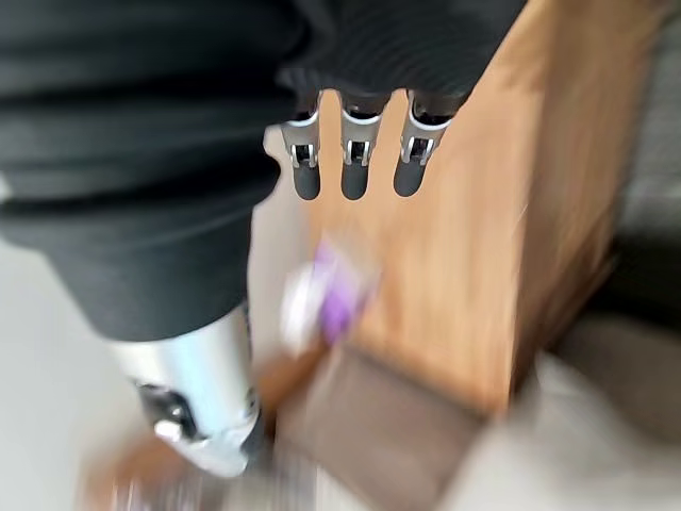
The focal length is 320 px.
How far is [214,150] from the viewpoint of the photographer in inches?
2.43

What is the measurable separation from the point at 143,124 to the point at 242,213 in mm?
28

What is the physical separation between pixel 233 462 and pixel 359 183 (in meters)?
0.141

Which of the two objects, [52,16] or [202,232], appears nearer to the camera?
[52,16]

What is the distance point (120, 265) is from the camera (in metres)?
0.067

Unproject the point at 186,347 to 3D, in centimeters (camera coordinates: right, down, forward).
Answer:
(-3.9, 2.2, 8.7)

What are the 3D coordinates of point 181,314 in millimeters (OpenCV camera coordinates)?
(-38, 12, 81)

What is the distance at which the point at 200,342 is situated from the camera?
8.7 centimetres

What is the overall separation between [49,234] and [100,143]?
0.061 ft

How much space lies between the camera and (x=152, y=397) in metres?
0.104

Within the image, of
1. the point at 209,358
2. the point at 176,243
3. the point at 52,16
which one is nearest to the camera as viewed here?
the point at 52,16

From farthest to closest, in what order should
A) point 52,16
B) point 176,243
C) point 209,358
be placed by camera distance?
point 209,358, point 176,243, point 52,16

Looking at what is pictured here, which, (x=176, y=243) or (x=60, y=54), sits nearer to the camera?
(x=60, y=54)

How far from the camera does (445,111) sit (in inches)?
4.24

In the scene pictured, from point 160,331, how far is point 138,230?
0.033 m

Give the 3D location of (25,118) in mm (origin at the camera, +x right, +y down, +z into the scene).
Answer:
(-44, -21, 45)

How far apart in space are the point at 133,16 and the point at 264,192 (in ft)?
0.120

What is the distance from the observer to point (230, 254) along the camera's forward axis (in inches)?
3.23

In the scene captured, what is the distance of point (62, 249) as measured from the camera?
60 millimetres

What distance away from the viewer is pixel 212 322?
86mm

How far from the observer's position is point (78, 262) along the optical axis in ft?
0.214

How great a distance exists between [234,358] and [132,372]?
2.8 cm

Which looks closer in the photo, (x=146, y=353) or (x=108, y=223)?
(x=108, y=223)
